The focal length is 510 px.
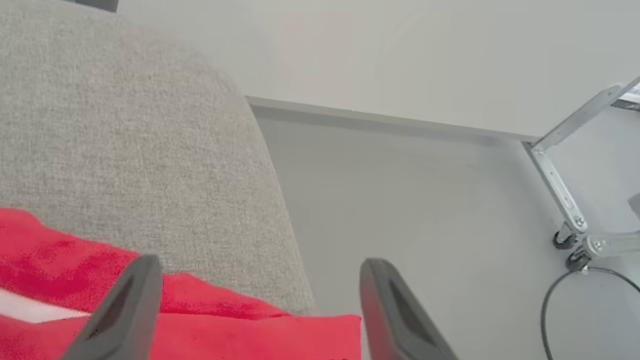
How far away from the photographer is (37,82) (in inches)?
10.53

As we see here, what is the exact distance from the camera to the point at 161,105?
313mm

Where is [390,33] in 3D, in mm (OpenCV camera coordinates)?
(107, -226, 809)

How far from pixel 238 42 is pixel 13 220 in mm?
566

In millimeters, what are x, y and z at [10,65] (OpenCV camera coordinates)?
(-173, -65, 265)

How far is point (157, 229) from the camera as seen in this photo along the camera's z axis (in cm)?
25.2

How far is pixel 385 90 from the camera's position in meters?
0.857

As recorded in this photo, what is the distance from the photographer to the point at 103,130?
27.2 centimetres

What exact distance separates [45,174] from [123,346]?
0.605 feet

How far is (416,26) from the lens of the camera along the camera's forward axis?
2.656 feet

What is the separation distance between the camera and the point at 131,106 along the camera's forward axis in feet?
0.976

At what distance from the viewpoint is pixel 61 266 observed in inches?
7.33

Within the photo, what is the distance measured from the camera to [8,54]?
10.59 inches

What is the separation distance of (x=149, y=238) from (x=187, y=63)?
0.164 meters

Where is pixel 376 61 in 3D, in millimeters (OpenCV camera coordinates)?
(88, -187, 825)
